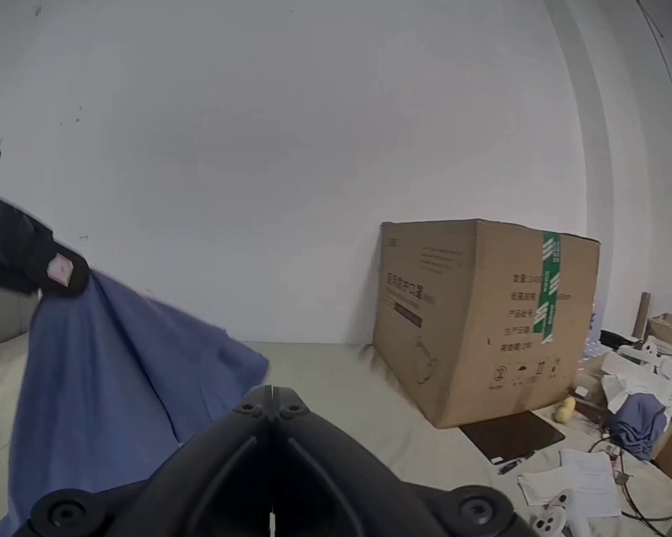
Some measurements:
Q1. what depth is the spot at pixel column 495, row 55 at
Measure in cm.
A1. 121.9

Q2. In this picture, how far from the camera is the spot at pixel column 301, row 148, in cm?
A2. 109.6

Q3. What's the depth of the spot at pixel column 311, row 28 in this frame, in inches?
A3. 40.7

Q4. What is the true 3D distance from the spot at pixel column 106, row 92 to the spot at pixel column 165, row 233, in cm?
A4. 74.1

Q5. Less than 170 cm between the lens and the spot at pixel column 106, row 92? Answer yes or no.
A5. Yes.

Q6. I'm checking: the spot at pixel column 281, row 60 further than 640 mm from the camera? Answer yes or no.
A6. Yes.

